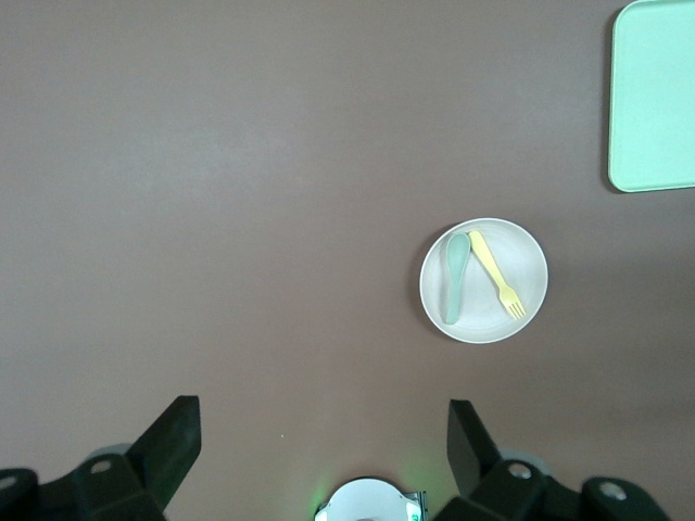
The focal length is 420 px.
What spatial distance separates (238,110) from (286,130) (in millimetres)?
76

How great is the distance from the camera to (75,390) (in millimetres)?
703

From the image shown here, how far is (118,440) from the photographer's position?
0.720m

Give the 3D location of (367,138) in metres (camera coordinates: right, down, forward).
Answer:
(0.025, -0.189, 0.628)

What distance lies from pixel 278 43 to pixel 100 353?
1.857 ft

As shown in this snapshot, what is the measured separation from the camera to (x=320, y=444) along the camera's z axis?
0.722 m

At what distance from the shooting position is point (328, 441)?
720 millimetres

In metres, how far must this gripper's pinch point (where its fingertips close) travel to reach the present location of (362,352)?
0.533

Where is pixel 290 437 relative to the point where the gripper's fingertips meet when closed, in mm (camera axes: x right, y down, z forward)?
(-93, 234, 555)

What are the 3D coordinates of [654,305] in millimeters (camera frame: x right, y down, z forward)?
(492, 65, 676)

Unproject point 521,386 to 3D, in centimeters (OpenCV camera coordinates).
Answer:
(28.6, 20.4, 70.2)

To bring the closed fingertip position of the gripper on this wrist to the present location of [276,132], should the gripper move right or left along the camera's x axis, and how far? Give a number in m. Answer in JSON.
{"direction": "left", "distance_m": 0.101}

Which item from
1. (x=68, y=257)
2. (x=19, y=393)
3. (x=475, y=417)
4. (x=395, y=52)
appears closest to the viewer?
(x=475, y=417)

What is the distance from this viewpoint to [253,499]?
2.436 ft

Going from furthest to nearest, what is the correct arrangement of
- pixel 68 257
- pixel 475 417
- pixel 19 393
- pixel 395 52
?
1. pixel 19 393
2. pixel 68 257
3. pixel 395 52
4. pixel 475 417

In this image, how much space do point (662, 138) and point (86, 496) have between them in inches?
30.78

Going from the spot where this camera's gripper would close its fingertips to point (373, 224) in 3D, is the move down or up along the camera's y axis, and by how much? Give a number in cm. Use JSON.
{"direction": "up", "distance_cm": 12.6}

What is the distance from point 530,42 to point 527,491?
666 mm

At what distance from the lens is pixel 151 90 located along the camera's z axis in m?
0.615

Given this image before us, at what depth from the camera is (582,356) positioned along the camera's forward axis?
692 mm

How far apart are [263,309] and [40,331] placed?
0.370 meters

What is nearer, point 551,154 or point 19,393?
point 551,154

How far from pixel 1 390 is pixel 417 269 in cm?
72.2

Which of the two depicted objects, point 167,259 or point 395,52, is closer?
point 395,52

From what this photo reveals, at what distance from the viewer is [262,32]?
600mm

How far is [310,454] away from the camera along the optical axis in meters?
0.725
